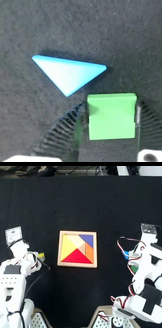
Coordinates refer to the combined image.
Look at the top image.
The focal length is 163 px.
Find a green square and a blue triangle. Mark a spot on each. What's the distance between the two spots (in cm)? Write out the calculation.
Green square: at (111, 117), depth ~ 11.6 cm
Blue triangle: at (69, 74), depth ~ 10.7 cm
Offset across the image ~ 4.1 cm
Depth offset = 11.6 - 10.7 = 0.9 cm
Total distance = sqrt(offset across the image**2 + depth offset**2) = sqrt(4.1**2 + 0.9**2) = 4.2 cm
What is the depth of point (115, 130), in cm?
12.0
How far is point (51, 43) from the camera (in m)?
0.109
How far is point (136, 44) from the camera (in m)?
0.110
